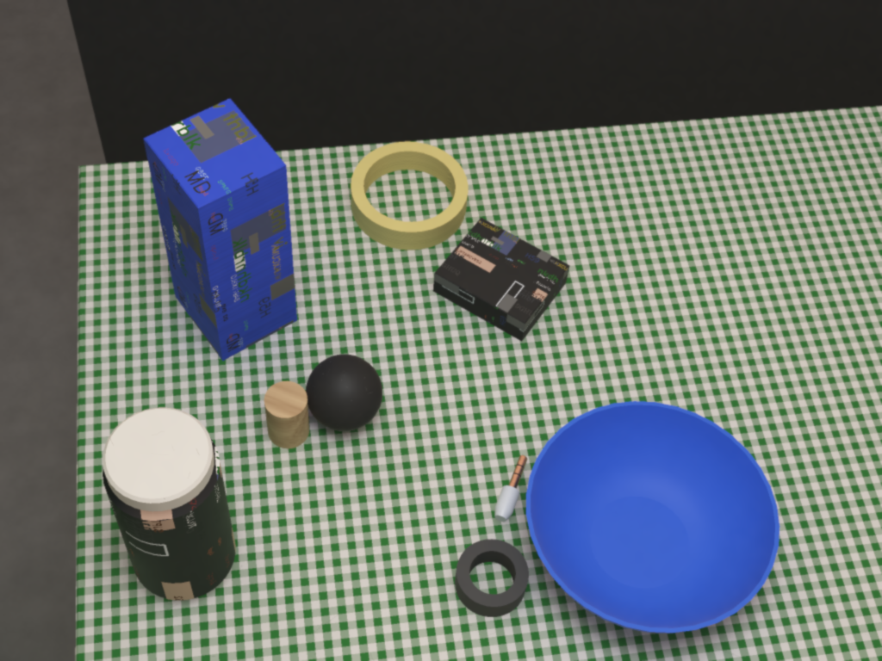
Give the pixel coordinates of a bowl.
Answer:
(652, 517)

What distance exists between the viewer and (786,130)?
1176 millimetres

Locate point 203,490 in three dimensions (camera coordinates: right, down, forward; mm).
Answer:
(-145, 97, 802)

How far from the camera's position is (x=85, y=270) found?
3.452ft

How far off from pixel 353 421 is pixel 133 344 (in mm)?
194

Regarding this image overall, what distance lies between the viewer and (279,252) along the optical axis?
3.120 ft

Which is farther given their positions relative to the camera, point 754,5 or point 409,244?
point 754,5

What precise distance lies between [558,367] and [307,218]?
9.70 inches

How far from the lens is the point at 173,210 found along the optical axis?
2.995ft

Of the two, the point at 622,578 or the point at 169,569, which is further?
the point at 622,578

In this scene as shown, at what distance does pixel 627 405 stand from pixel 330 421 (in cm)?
21.4

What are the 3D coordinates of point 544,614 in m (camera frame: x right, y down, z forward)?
(0.072, 0.197, 0.910)

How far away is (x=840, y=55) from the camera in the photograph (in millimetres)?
1422

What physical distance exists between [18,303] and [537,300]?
1293 millimetres

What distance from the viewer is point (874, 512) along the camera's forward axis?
968 mm

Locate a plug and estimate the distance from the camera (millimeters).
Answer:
(510,492), 947 millimeters

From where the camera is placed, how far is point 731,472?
94.0cm

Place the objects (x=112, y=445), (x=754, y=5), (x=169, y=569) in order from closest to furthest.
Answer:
(x=112, y=445), (x=169, y=569), (x=754, y=5)

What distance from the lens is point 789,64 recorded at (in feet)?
4.664
